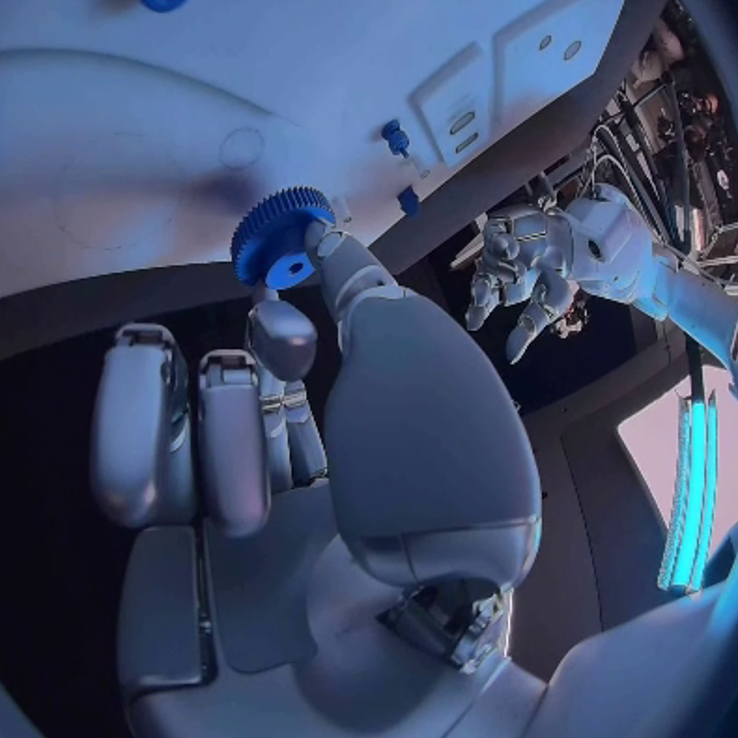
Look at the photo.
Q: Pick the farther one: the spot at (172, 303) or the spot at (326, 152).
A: the spot at (172, 303)
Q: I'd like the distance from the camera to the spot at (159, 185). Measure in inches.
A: 2.9 inches
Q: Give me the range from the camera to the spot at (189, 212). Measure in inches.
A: 4.0 inches
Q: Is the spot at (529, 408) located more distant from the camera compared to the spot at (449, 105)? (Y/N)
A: Y
